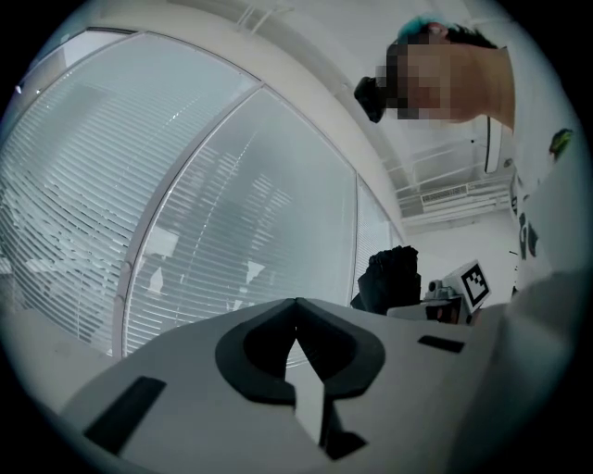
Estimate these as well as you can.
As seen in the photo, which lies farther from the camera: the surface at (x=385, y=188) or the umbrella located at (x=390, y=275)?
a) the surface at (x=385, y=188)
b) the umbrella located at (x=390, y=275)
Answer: a
